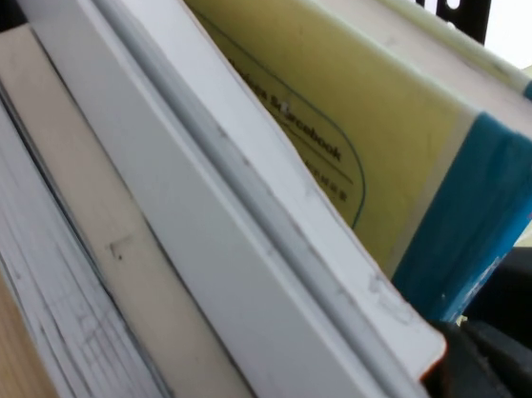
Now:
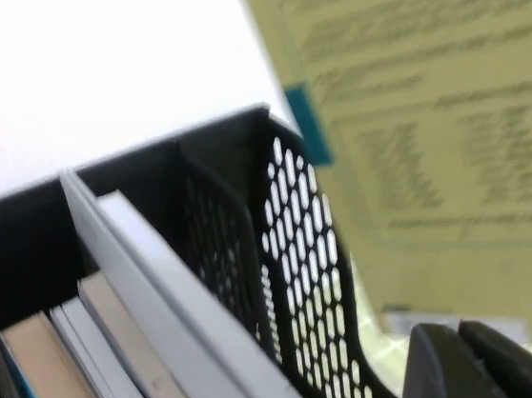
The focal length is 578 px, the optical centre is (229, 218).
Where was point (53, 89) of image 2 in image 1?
out of view
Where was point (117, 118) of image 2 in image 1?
out of view
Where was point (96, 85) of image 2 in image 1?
out of view
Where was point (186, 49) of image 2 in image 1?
out of view
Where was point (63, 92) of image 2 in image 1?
out of view
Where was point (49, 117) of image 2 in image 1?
out of view
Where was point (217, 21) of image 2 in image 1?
out of view
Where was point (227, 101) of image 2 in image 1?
out of view
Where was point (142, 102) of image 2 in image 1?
out of view
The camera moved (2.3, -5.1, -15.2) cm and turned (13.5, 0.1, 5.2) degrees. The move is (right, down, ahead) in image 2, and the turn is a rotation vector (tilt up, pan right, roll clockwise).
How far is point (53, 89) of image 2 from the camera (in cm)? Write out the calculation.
Match in image 1: out of view, so can't triangulate
Depth by eye ≈ 38.1 cm
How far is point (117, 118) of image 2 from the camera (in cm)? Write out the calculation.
Match in image 1: out of view, so can't triangulate
Depth by eye ≈ 41.5 cm
